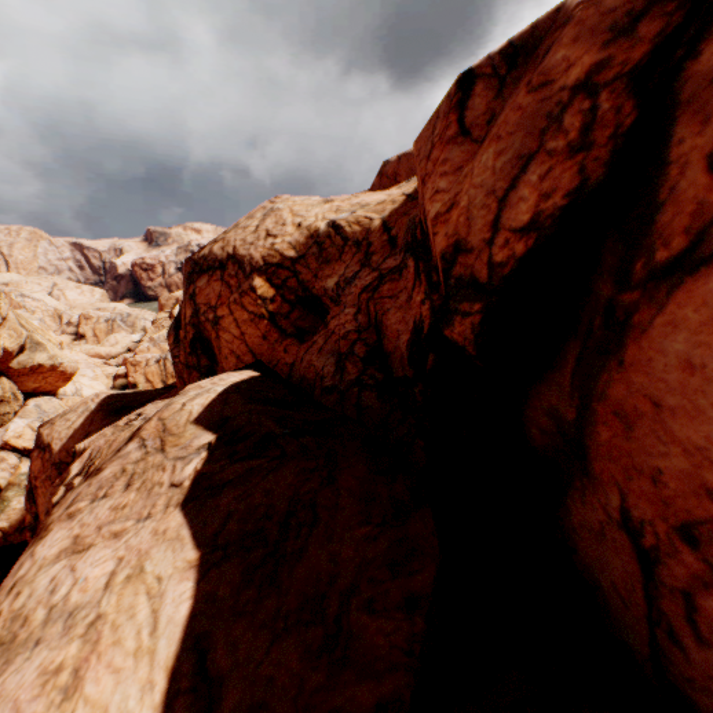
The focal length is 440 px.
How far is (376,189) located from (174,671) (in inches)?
1077

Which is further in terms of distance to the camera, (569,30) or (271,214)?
(271,214)

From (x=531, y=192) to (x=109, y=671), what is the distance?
31.5ft

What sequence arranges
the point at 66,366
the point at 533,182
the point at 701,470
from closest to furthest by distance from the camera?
the point at 701,470 < the point at 533,182 < the point at 66,366

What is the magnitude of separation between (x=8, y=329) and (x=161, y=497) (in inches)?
1628

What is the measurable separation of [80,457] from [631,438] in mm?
14362

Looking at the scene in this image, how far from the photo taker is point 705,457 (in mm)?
5415

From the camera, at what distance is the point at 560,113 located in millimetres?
6872

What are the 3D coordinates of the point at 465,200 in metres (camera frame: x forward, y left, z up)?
(8.60, -2.00, 2.88)

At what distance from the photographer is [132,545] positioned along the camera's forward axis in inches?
303

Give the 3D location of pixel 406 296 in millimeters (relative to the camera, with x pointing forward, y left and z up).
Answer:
(11802, -1264, 1530)

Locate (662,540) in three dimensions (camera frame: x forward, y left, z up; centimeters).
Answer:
(596, -403, -245)

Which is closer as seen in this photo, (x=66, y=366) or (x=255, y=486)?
(x=255, y=486)

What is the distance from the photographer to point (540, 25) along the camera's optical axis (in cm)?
830

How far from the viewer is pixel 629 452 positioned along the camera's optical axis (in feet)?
21.7

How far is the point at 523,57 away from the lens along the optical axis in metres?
8.43

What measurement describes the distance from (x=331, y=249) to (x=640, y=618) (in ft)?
40.1

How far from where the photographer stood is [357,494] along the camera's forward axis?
7.97 m

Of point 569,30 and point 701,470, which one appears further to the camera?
point 569,30

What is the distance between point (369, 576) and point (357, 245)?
1025cm

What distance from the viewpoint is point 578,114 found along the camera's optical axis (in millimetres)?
6534

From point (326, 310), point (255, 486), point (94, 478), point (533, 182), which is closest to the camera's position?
point (533, 182)

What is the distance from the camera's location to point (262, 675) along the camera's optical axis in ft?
18.6
